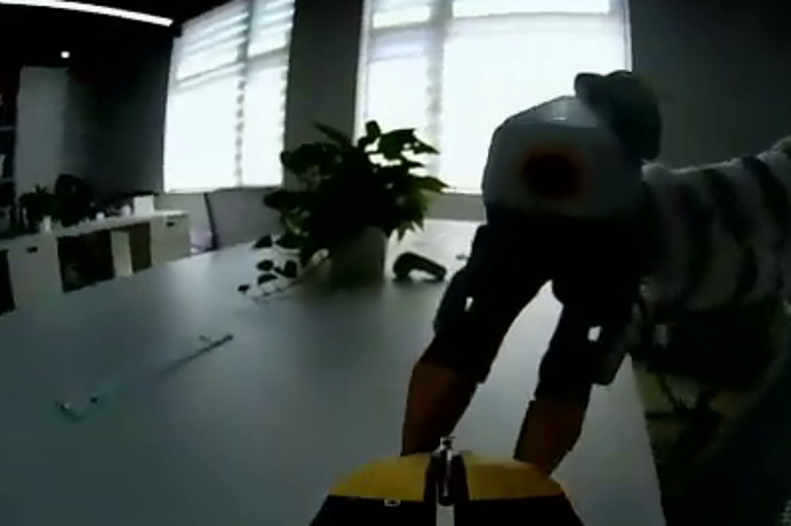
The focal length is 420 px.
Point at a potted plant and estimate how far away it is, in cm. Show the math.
Position in the image: (357, 192)
Endpoints: (263, 203), (429, 203)
Apparent span = 429 - 263 = 166 px
True span ≈ 39.3 cm
Distance from the camera = focal length · true span / apparent span = 420 · 39.3 / 166 = 99.4 cm
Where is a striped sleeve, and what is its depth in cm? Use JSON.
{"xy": [774, 222], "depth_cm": 22.6}
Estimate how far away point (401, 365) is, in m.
0.527
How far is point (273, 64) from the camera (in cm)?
298.0
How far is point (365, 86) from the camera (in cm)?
269.5
